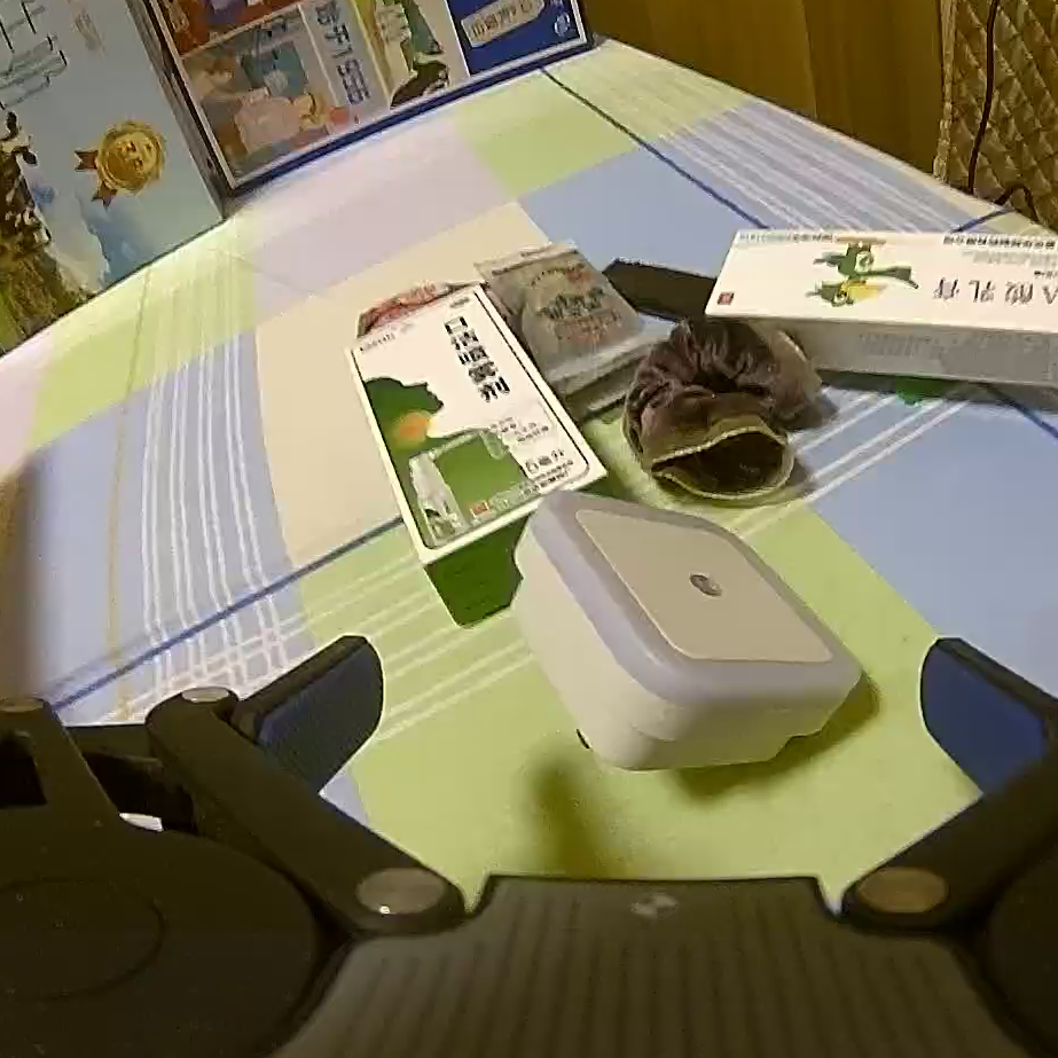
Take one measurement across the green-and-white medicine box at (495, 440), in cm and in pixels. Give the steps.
Physical span ≈ 5.5 cm
Opposite edges: (395, 490), (562, 407)
Span in pixels = sqrt((562 - 395)^2 + (490 - 407)^2) = 186 px
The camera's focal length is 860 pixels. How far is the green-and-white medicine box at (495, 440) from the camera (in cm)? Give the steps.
Depth = focal length * physical span / span in pixels = 860 * 5.5 / 186 = 25.4 cm
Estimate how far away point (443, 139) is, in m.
0.51
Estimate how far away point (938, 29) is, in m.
0.87
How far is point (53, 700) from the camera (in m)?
0.24
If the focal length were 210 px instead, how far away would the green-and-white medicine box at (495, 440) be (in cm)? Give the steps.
Depth = focal length * physical span / span in pixels = 210 * 5.5 / 186 = 6.2 cm
